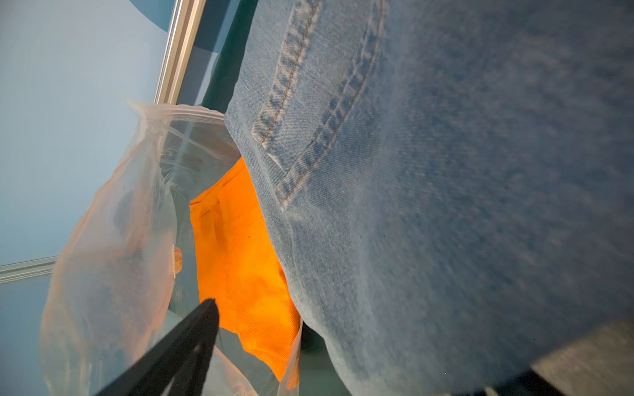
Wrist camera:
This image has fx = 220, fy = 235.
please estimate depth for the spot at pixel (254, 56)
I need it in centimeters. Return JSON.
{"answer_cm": 18.9}
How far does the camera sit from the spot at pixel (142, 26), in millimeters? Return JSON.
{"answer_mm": 363}
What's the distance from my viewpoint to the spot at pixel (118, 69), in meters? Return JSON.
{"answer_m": 0.393}
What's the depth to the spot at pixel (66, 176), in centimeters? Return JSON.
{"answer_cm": 49.6}
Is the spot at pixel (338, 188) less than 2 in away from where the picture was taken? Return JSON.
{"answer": false}
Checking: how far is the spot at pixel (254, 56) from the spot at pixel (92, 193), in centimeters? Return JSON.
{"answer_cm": 64.6}
